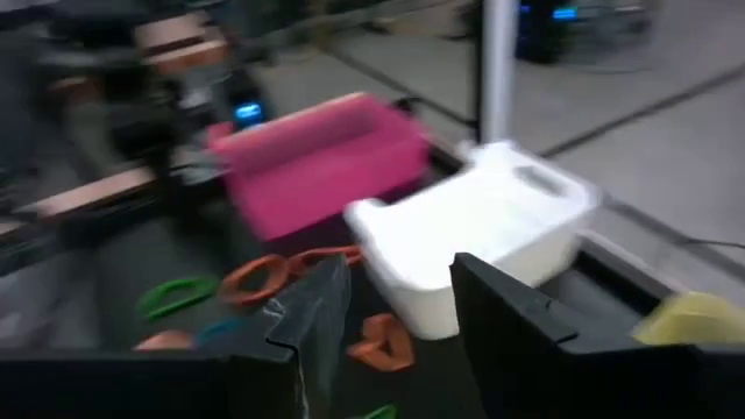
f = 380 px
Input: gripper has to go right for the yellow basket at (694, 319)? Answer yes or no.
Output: yes
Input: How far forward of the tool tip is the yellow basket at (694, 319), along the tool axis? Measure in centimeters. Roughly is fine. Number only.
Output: 12
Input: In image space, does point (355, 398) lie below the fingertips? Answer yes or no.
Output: yes
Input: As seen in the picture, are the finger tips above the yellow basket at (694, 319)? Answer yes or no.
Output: yes
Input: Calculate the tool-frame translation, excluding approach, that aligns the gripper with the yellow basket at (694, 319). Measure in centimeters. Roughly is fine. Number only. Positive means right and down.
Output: 21, 11
